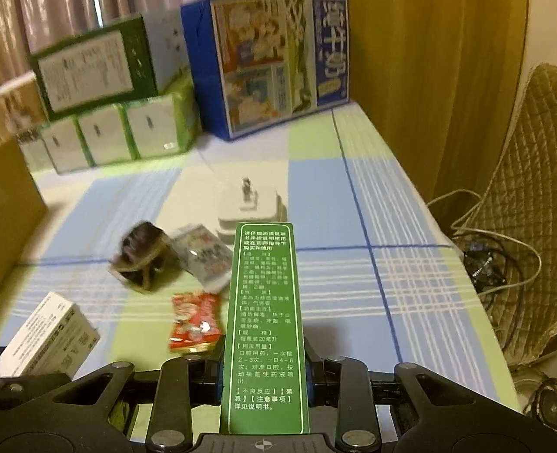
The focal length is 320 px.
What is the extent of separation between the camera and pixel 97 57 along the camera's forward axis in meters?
0.369

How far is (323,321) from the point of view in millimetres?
243

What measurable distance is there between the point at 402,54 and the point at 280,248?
25.48 inches

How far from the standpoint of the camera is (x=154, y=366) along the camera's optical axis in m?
0.214

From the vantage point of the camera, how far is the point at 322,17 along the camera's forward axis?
0.474 m

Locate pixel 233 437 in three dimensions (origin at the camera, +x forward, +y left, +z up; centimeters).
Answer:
(5.4, 0.9, -4.1)

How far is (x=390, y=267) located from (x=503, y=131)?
0.731m

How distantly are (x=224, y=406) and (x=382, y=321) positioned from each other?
0.180m

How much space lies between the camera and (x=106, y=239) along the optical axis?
0.334 m

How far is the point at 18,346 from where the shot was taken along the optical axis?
131mm

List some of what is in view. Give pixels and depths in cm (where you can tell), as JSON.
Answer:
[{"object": "green box", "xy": [266, 322], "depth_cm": 11.4}, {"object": "blue milk carton case", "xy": [277, 61], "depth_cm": 46.9}, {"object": "table", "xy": [351, 209], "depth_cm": 35.0}, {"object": "quilted tan chair", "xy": [555, 191]}]

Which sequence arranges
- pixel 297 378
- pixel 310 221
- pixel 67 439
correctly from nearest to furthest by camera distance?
pixel 67 439 → pixel 297 378 → pixel 310 221

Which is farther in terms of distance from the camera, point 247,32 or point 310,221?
point 247,32

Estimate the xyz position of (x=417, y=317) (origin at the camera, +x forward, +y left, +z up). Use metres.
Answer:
(0.239, -0.113, -0.070)

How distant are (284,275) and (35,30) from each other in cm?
178.1

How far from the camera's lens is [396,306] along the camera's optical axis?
0.820 ft

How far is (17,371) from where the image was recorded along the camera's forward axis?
0.391 ft

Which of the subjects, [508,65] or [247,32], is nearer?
[247,32]
